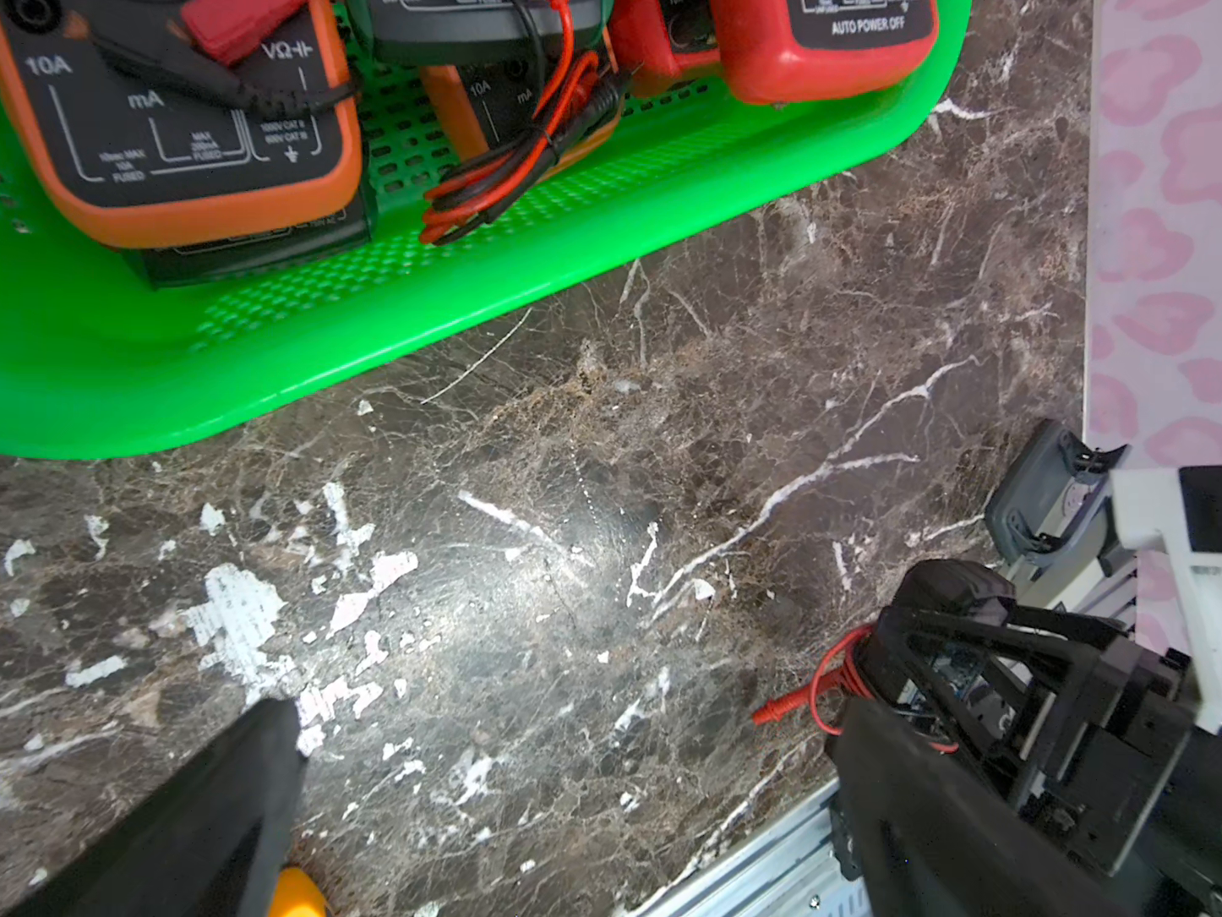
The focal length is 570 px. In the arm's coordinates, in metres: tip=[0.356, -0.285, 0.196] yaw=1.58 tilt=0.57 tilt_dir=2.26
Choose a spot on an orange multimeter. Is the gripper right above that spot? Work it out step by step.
Orange multimeter: at (98, 121)
Spot straight below the gripper: (391, 483)
Error right in the picture ~ -0.075 m
Error up in the picture ~ 0.109 m
Picture right, in the arm's axes = (cos(yaw), sin(yaw)) = (cos(1.58), sin(1.58)) = (-0.009, 1.000)
Picture up, in the arm's axes = (-sin(yaw), cos(yaw)) = (-1.000, -0.009)
Move = error right * picture right + error up * picture up = -0.075 * (-0.009, 1.000) + 0.109 * (-1.000, -0.009) = (-0.108, -0.076) m
Target = tip + move = (0.356, -0.285) + (-0.108, -0.076) = (0.248, -0.361) m
Distance to move = sqrt((-0.108)**2 + (-0.076)**2) = 0.132 m
Lined up (within 0.02 m)? 0.132 >= 0.02, so no
